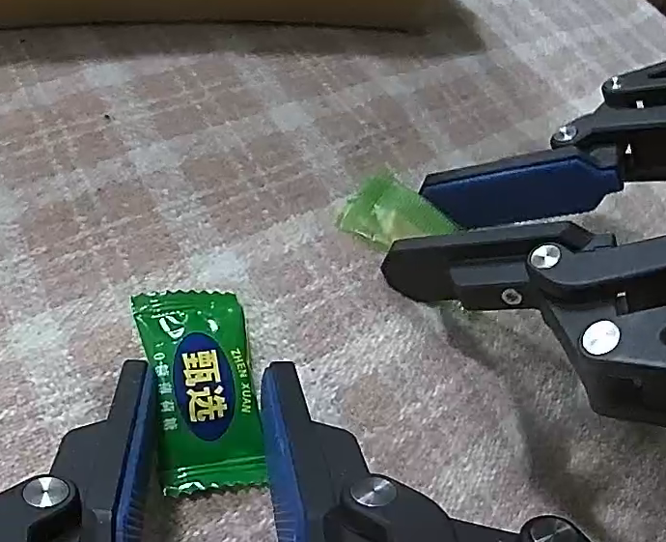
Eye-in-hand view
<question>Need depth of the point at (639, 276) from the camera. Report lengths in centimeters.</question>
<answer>10.5 centimeters.</answer>
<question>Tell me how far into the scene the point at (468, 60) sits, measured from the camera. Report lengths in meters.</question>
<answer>0.241 meters.</answer>
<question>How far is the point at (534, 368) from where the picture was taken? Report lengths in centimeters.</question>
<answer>16.0 centimeters.</answer>
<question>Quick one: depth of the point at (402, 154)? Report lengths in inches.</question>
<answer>7.6 inches.</answer>
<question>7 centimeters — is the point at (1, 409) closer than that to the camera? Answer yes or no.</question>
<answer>No.</answer>
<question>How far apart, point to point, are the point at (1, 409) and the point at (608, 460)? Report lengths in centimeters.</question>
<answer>15.7 centimeters.</answer>
